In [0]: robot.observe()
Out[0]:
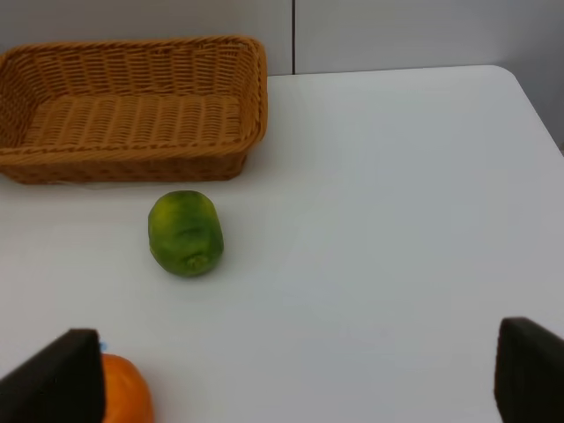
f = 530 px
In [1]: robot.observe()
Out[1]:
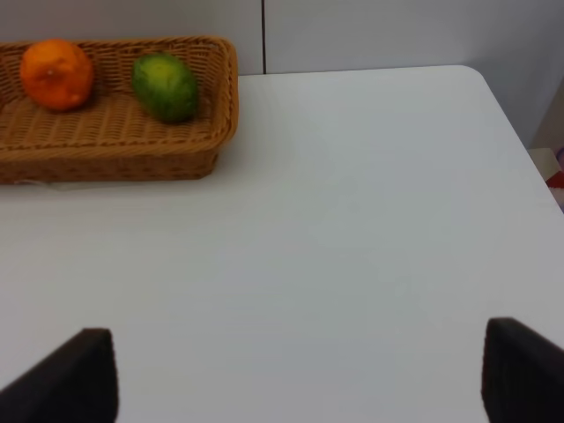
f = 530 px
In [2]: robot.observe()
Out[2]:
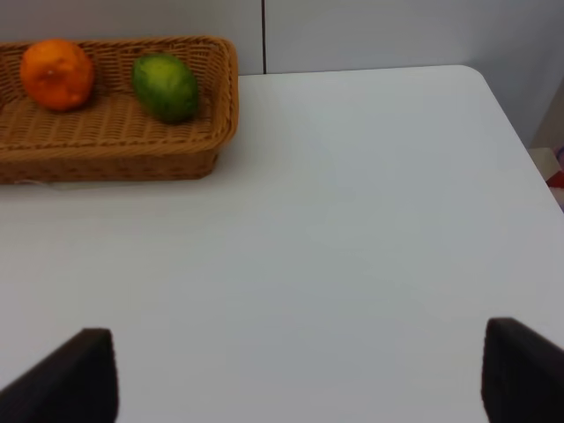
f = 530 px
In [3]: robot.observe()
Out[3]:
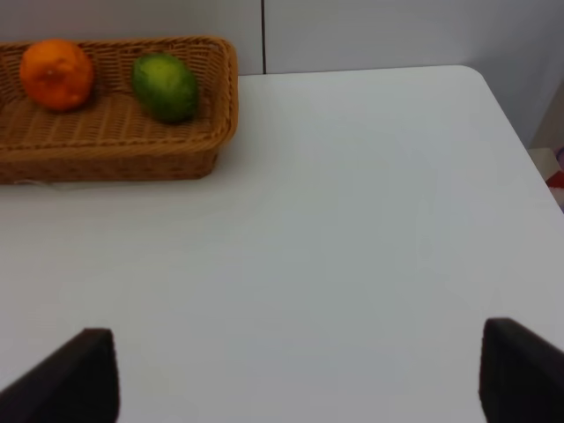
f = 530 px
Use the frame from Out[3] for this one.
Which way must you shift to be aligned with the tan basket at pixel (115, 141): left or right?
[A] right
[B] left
[B]
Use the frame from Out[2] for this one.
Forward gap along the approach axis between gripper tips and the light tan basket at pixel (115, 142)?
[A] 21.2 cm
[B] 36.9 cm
[B]
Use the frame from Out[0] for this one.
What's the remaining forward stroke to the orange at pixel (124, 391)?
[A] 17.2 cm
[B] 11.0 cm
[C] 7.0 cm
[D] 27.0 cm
[A]
